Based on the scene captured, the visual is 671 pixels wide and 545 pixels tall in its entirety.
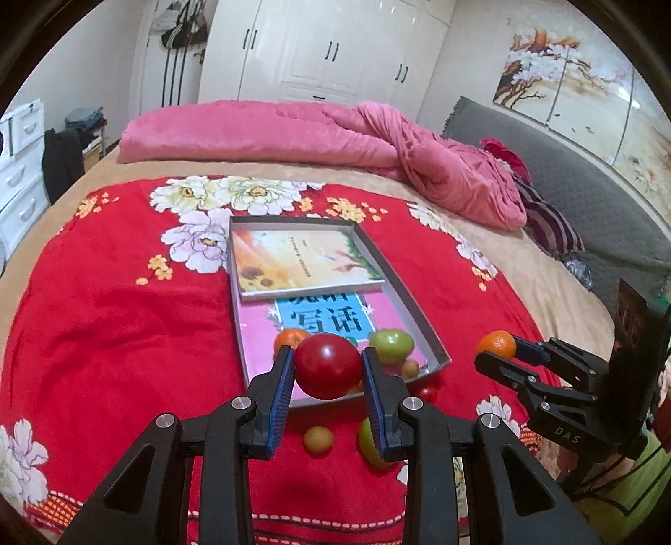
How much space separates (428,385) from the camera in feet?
0.873

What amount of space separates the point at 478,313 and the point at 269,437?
432mm

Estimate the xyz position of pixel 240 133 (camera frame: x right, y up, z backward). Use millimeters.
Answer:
(-260, 444, -621)

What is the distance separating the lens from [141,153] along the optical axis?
516 mm

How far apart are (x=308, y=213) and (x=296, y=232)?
0.270ft

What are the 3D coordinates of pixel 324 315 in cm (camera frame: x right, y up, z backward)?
(-0.7, -3.5, -31.7)

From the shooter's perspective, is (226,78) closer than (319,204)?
No

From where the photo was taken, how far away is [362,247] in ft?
1.427

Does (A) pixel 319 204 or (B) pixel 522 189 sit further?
(B) pixel 522 189

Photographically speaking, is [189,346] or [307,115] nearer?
[189,346]

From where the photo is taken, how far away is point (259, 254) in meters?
0.356

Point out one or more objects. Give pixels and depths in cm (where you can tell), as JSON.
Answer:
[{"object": "red round fruit", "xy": [328, 366], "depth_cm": 10.4}, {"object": "grey tray", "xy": [419, 318], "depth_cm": 32.6}, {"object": "grey headboard", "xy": [587, 167]}, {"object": "small yellow fruit", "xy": [318, 438], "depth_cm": 19.9}, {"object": "rumpled pink duvet", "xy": [377, 142], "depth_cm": 78.5}, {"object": "green fruit", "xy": [371, 444]}]

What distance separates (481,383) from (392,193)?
58.8cm

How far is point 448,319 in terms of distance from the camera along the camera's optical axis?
373 mm

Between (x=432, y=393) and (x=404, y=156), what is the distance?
0.766 m

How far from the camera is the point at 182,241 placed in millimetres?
332

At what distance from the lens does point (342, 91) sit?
211.5 cm

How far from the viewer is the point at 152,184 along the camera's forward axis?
0.410 meters
